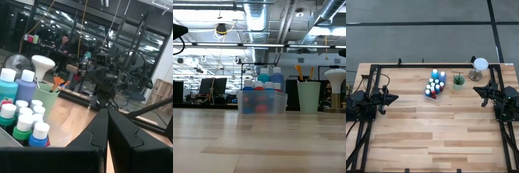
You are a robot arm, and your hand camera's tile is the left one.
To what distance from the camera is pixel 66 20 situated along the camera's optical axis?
4381 mm

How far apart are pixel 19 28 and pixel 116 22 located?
2728 mm

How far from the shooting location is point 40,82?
2.144 ft

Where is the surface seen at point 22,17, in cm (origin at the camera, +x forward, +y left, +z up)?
(444.8, 179.0, 194.2)

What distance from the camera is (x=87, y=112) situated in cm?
70.7

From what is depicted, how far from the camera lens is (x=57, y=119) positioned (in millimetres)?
553

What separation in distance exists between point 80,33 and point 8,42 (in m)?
2.087

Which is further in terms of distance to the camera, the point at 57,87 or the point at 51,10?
the point at 51,10

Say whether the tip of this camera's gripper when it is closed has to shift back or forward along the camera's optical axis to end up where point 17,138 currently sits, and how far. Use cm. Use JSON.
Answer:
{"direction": "forward", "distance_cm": 18.7}

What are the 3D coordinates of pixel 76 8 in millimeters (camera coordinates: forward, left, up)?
(4317, 281, 2140)

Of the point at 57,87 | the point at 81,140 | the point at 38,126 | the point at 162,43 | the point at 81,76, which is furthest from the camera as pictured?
the point at 162,43

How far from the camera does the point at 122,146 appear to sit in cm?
6.9

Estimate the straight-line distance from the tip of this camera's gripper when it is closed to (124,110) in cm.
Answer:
76.7

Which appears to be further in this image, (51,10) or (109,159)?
(51,10)

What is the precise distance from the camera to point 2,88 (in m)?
0.323

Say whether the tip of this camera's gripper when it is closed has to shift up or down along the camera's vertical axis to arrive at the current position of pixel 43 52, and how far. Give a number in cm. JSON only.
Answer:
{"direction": "up", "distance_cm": 93.7}

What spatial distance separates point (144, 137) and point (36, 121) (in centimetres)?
28.6

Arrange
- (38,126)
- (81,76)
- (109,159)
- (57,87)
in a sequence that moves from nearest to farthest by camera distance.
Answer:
(38,126), (109,159), (57,87), (81,76)

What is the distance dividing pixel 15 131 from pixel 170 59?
4.594 metres

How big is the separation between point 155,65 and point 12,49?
13.456 ft

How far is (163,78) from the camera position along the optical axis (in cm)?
421.8

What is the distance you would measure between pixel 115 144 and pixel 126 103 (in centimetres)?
373.7

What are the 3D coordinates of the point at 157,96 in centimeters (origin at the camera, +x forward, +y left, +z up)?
(434.9, -205.0, -28.4)

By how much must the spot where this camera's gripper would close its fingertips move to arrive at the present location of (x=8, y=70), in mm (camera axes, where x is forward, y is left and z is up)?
(229, 181, 54)

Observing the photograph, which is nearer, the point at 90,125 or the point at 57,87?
the point at 90,125

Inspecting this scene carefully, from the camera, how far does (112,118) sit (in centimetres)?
8.7

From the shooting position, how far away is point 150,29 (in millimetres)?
4178
